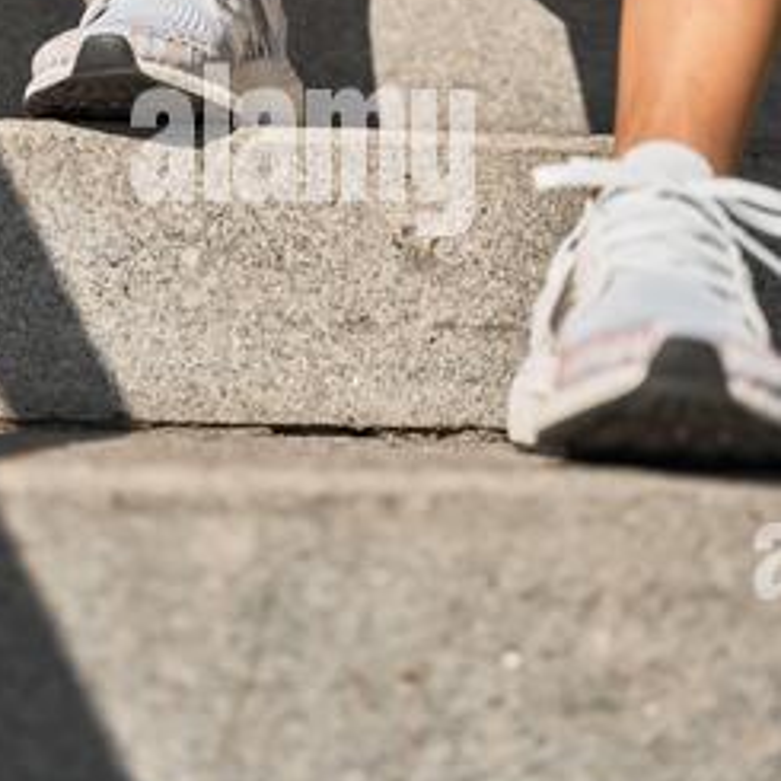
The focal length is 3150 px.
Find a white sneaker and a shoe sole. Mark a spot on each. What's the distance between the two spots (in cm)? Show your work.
White sneaker: pixel (173, 20), depth ≈ 172.8 cm
Shoe sole: pixel (132, 81), depth ≈ 171.1 cm
Difference in the image plane ≈ 4.0 cm
Depth difference = 172.8 − 171.1 = 1.7 cm
Total distance = √(difference in the image plane² + depth difference²) = √(4.0² + 1.7²) = 4.3 cm
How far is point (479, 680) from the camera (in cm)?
144.9
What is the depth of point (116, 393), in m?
1.70
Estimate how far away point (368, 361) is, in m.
1.70
